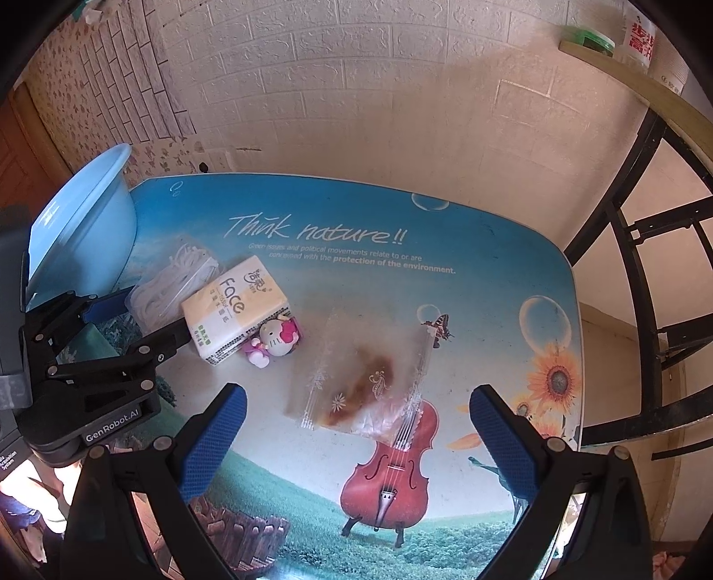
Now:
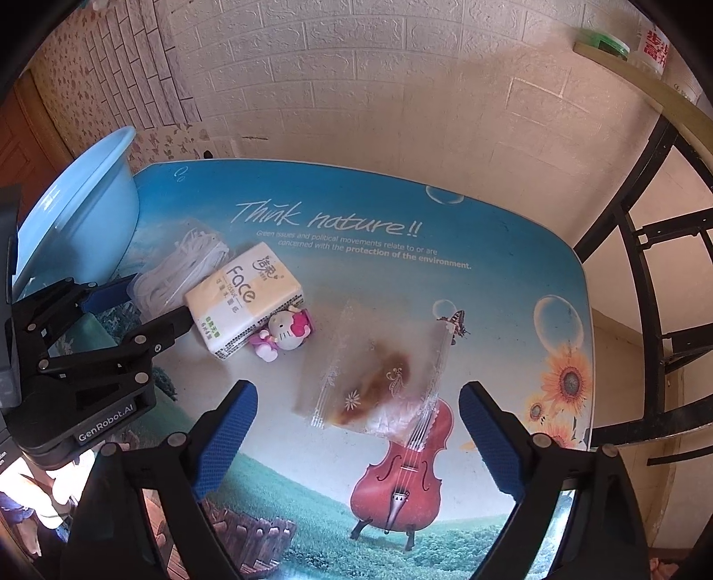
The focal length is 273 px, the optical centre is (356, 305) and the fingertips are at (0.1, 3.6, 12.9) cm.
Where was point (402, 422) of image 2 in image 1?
[386, 422]
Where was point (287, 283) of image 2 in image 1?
[274, 296]
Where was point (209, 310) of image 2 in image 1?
[202, 319]
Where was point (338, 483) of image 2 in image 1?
[328, 482]
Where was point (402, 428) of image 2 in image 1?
[386, 428]
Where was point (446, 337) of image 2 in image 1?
[428, 340]
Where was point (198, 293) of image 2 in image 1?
[192, 304]
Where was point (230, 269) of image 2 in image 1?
[222, 281]
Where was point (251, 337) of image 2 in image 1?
[243, 344]
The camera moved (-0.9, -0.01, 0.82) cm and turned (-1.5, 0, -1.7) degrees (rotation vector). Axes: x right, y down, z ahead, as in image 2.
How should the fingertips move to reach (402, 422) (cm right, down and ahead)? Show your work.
Same point in image 1: (386, 422)
Lens distortion: too large to triangulate
Estimated depth ≈ 13.6 cm
Right of the camera ≈ 2.5 cm
Down from the camera ≈ 6.3 cm
Offset = (right, down, depth) − fingertips = (2.5, 6.3, 13.6) − (0.1, 3.6, 12.9) = (2.4, 2.7, 0.7) cm
Would closing now pinch that exact spot? no
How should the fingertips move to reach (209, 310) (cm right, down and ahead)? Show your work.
Same point in image 1: (202, 319)
Lens distortion: too large to triangulate
Estimated depth ≈ 14.5 cm
Right of the camera ≈ -8.7 cm
Down from the camera ≈ 0.3 cm
Offset = (right, down, depth) − fingertips = (-8.7, 0.3, 14.5) − (0.1, 3.6, 12.9) = (-8.8, -3.3, 1.6) cm
Would closing now pinch that exact spot? no
